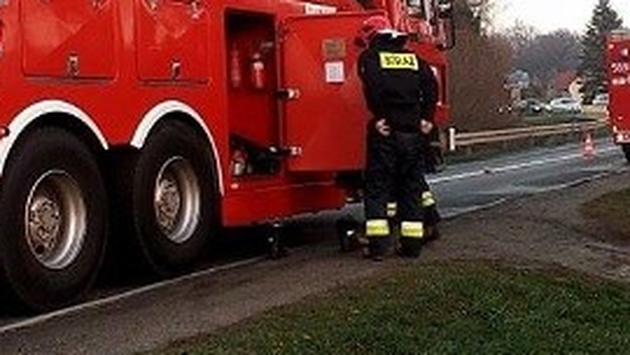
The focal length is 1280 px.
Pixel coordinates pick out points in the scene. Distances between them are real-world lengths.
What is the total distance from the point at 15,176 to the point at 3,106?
436 millimetres

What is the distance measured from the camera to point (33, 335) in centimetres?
729

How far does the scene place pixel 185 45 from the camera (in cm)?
934

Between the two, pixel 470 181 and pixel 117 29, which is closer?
pixel 117 29

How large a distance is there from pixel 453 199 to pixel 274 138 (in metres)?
7.71

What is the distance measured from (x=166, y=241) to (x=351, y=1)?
393 cm

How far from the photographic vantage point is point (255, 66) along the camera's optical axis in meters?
10.7

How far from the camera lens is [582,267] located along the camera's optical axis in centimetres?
1036

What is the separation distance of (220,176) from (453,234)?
299cm

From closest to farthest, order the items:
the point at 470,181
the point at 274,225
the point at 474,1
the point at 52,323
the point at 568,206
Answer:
the point at 52,323
the point at 274,225
the point at 568,206
the point at 470,181
the point at 474,1

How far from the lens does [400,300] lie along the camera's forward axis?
26.5 ft

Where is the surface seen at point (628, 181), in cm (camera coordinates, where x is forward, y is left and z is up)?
(1927, -472, -5)

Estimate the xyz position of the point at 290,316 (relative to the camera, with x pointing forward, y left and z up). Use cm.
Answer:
(742, 14, -79)

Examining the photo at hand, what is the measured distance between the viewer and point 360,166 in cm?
1131

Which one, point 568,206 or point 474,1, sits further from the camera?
point 474,1

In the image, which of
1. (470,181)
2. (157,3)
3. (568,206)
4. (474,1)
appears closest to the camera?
(157,3)

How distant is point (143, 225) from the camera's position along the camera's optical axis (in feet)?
29.6

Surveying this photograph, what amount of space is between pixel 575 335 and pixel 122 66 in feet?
11.3

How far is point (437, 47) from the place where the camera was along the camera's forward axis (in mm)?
13802

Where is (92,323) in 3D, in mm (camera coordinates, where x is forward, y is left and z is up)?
(7575, 1294, -843)

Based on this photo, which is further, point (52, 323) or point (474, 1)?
point (474, 1)

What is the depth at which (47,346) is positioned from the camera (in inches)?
272

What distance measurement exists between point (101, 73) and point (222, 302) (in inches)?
67.5
